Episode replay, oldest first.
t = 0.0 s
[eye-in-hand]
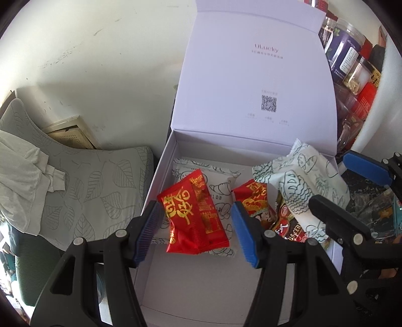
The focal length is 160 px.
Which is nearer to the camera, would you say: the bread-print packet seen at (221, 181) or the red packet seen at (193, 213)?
The red packet.
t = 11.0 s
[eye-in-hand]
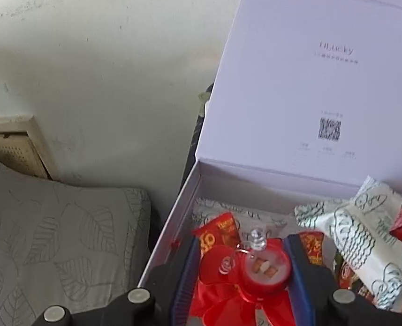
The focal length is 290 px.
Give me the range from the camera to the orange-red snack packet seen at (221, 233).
Roughly 0.201 m.
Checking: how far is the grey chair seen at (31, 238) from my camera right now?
Roughly 0.580 m.
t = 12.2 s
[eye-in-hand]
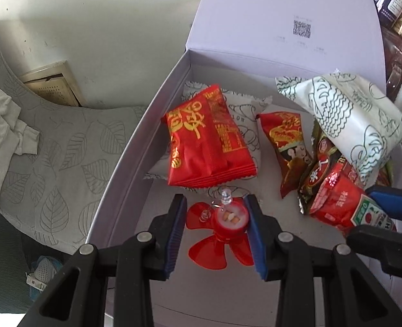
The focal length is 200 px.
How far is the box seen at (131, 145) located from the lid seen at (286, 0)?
Roughly 0.212 m.
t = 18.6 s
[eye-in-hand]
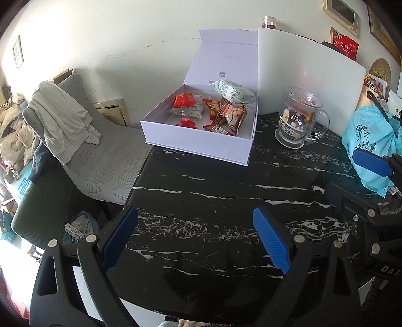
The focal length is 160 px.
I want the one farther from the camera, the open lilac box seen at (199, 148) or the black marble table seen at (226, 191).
The open lilac box.
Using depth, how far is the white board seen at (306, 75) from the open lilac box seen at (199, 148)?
Roughly 0.372 m.
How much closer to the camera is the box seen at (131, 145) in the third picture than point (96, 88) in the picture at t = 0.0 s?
0.262 m.
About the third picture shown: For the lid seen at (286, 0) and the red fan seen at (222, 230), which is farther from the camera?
The lid.
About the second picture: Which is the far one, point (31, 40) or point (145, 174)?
Point (145, 174).
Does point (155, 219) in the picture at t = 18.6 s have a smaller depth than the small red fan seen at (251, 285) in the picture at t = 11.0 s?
No.
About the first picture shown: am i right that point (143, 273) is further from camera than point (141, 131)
No.
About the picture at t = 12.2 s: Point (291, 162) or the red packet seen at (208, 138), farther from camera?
Point (291, 162).
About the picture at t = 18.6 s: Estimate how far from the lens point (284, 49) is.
Roughly 0.265 m.
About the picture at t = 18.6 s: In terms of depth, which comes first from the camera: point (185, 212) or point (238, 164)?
Point (185, 212).
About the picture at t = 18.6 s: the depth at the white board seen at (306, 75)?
Roughly 0.298 m.
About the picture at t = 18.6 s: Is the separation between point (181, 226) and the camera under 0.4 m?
Yes.
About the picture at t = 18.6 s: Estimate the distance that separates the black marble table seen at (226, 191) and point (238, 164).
Roughly 0.064 m.
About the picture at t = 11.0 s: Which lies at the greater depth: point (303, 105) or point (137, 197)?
Point (137, 197).
